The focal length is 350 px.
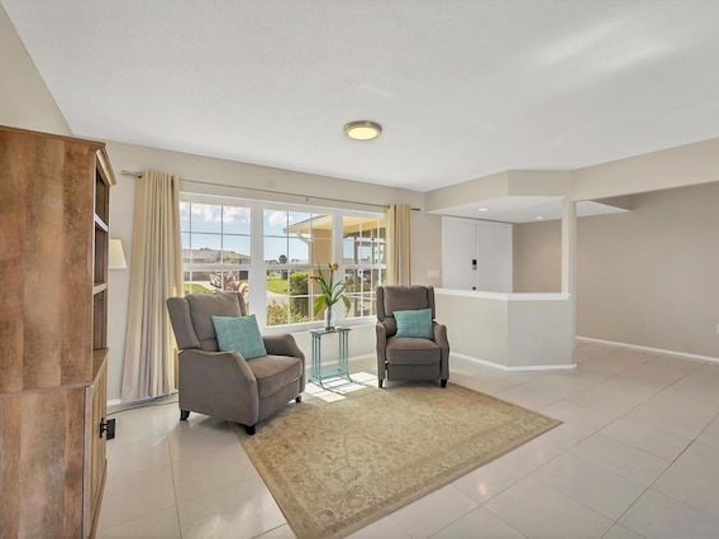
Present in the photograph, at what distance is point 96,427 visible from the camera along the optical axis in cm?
175

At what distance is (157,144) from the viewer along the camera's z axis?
3311 mm

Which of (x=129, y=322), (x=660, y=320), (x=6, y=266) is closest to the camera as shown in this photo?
(x=6, y=266)

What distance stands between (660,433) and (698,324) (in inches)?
123

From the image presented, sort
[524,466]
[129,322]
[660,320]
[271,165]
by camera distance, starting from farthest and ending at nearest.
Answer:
[660,320] > [271,165] > [129,322] > [524,466]

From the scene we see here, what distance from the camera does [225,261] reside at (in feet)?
12.6

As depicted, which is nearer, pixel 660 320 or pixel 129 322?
pixel 129 322

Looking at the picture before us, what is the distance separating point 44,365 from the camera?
4.58 ft

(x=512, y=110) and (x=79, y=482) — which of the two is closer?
(x=79, y=482)

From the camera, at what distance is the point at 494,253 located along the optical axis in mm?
6374

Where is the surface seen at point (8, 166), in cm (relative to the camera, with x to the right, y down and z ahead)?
(-135, -40, 136)

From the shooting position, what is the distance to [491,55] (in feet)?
6.15

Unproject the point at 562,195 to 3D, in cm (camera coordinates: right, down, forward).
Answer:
(249, -90, 417)

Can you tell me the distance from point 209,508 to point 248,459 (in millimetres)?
452

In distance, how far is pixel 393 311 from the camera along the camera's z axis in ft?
13.6

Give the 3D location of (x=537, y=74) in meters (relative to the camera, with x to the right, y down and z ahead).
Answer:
(1.07, -1.18, 2.06)

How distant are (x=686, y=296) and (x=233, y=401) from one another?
5.87 m

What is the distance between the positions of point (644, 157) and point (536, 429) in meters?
3.00

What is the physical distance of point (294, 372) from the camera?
3004mm

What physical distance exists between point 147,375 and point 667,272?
6.64 meters

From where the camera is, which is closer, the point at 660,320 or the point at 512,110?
the point at 512,110

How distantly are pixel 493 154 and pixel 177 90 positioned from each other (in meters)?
2.90

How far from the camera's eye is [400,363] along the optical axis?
3.53 meters
